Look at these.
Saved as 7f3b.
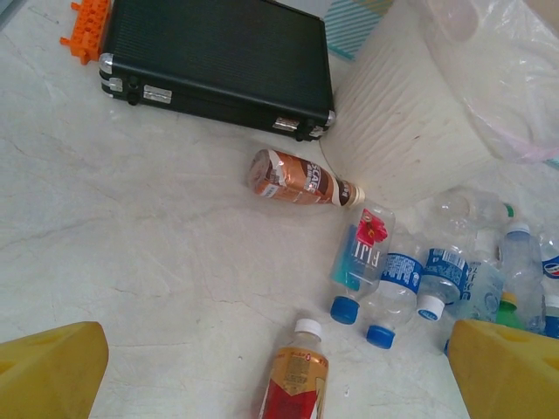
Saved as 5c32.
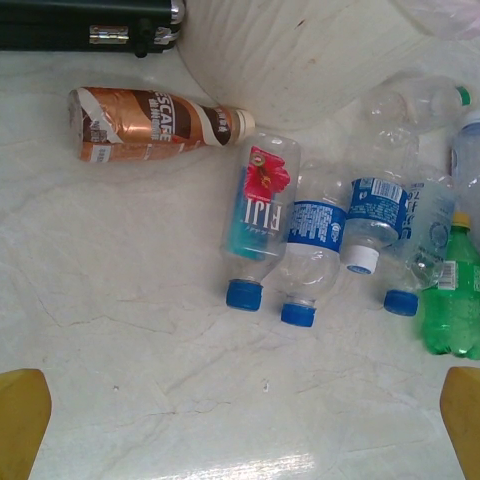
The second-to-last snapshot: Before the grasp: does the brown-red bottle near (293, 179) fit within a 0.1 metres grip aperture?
Yes
